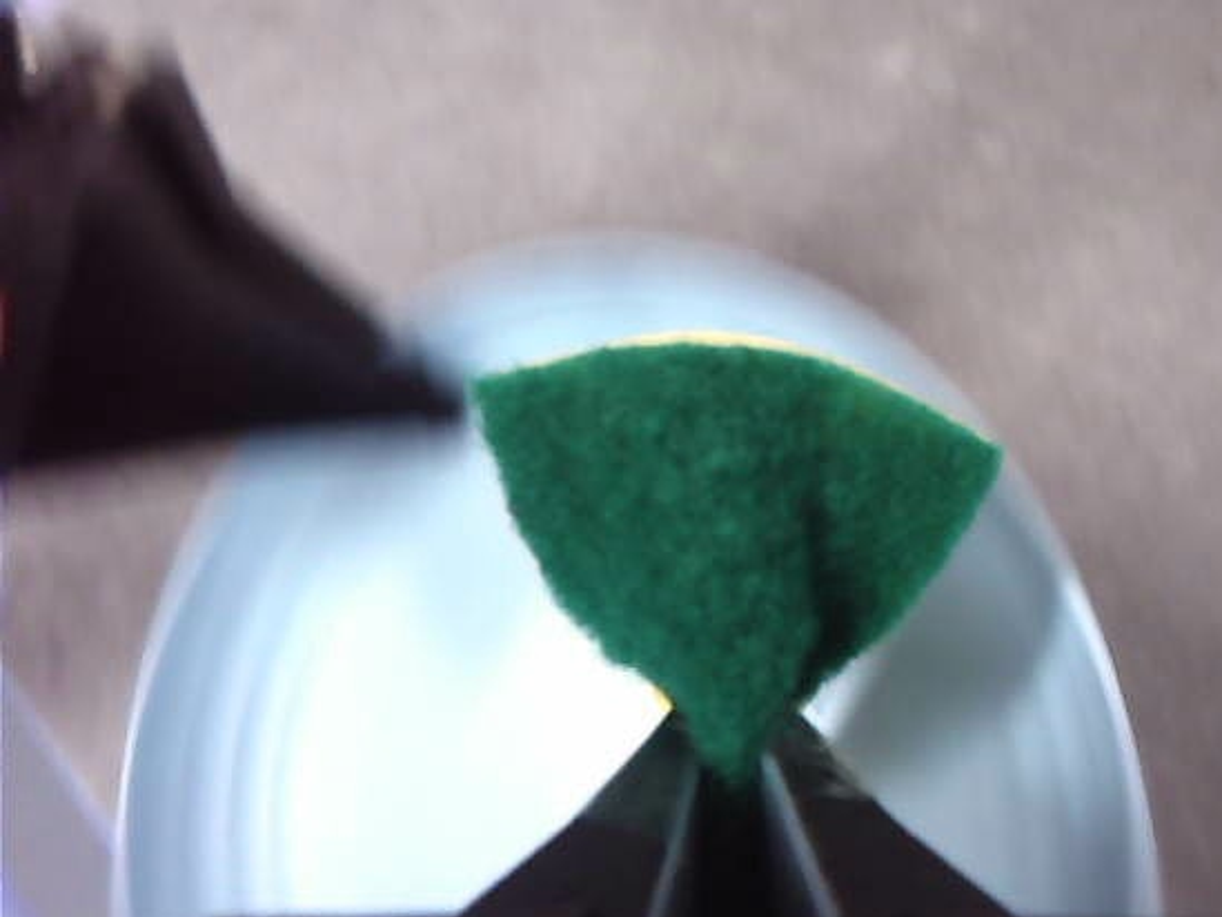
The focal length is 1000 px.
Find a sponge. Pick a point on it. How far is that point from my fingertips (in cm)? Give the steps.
Where the fingertips would meet: at (729, 724), depth ≈ 13.4 cm
Sponge: at (735, 506), depth ≈ 11.0 cm
Forward = object depth - fingertip depth = 11.0 - 13.4 = -2.4 cm
Right of the fingertips ≈ 0.1 cm
Down from the fingertips ≈ -2.9 cm
Straight-line distance = sqrt(forward^2 + right^2 + down^2) = sqrt((-2.4)^2 + 0.1^2 + (-2.9)^2) = 3.8 cm
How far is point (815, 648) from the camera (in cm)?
11.4
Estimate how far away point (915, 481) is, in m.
0.119
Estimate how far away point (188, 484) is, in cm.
42.8
